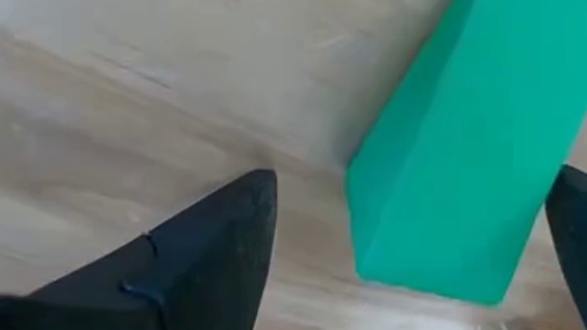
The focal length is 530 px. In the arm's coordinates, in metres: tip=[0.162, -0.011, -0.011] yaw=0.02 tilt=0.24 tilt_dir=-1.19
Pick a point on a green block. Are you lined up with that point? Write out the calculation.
Green block: pixel (456, 163)
Going straight down, the gripper lands at: (417, 187)
Offset right in the image: about 0.004 m
Offset up in the image: about 0.015 m
Image right, in the arm's axes = (cos(yaw), sin(yaw)) = (cos(0.02), sin(0.02)) = (1.000, 0.020)
Image up, in the arm's axes = (-sin(yaw), cos(yaw)) = (-0.020, 1.000)
Move = offset right * image right + offset up * image up = 0.004 * (1.000, 0.020) + 0.015 * (-0.020, 1.000) = (0.004, 0.015) m
New position = tip + move = (0.162, -0.011) + (0.004, 0.015) = (0.166, 0.004) m
Length of the move = sqrt(0.004^2 + 0.015^2) = 0.016 m
Lined up (within 0.02 m)? 0.016 < 0.02, so yes
